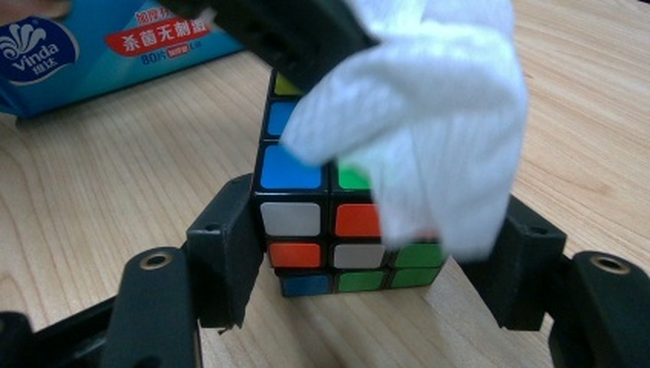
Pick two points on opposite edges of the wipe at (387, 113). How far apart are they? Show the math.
True size ≈ 4.5 cm
Endpoints: (302, 99), (522, 136)
Size in pixels = √((522 - 302)² + (136 - 99)²) = 223 px
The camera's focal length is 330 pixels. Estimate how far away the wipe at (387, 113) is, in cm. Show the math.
Distance = focal length × true size / size in pixels = 330 × 4.5 / 223 = 6.7 cm
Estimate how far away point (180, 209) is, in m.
0.14
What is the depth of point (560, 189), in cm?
15.2
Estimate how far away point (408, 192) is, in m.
0.07
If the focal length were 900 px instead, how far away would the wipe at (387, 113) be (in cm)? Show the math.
Distance = focal length × true size / size in pixels = 900 × 4.5 / 223 = 18.2 cm
